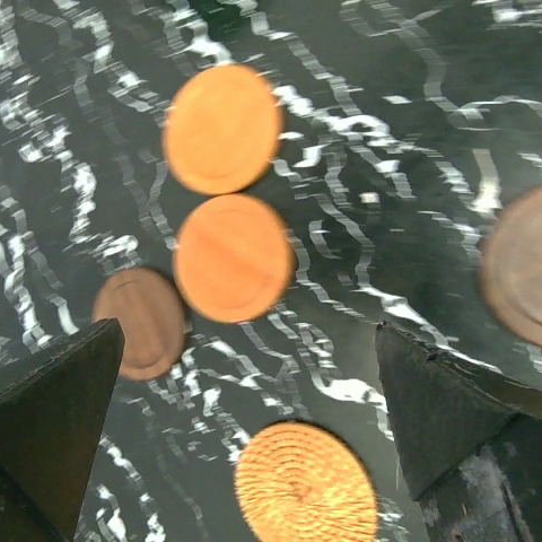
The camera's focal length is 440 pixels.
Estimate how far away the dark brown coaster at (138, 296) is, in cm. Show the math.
Actual size ~ 8.6 cm
Opposite edges: (119, 274), (166, 370)
Apparent size = sqrt((166 - 119)**2 + (370 - 274)**2) = 107 px
Depth = focal length * actual size / apparent size = 440 * 8.6 / 107 = 35.4 cm
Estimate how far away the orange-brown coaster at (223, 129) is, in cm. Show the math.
Actual size ~ 9.0 cm
Opposite edges: (223, 64), (223, 193)
Apparent size = 193 - 64 = 129 px
Depth = focal length * actual size / apparent size = 440 * 9.0 / 129 = 30.7 cm
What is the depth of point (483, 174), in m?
0.24
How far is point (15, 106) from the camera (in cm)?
41.3
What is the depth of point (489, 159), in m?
0.24
